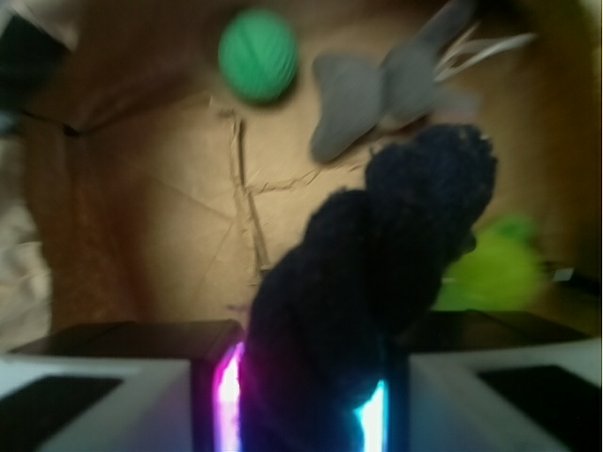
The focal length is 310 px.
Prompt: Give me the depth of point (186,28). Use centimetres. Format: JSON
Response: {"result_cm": 15.2}

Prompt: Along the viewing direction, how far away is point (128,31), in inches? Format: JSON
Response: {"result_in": 5.3}

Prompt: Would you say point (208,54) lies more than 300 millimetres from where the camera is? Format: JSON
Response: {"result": false}

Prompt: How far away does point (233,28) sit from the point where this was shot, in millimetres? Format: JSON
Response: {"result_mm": 137}

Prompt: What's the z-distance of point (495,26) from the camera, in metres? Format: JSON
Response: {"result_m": 0.155}

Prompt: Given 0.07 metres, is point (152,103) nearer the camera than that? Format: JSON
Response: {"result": false}

